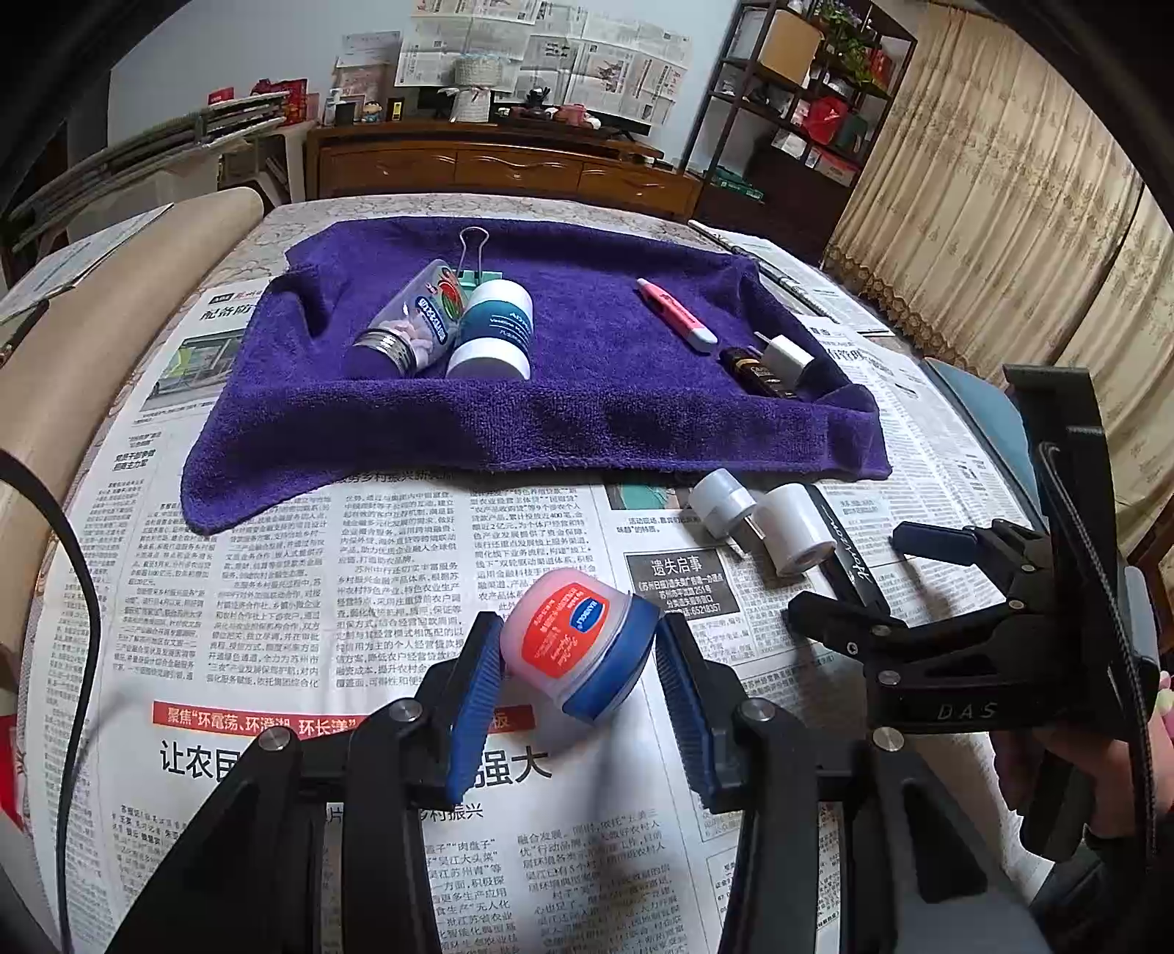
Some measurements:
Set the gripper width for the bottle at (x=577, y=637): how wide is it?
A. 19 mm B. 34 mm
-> B. 34 mm
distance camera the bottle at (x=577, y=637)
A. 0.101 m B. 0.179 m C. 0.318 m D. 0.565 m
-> A. 0.101 m
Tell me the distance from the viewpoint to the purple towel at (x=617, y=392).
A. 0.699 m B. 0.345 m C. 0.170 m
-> C. 0.170 m
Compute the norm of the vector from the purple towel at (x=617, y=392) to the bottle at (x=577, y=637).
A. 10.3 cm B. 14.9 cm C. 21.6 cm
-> A. 10.3 cm
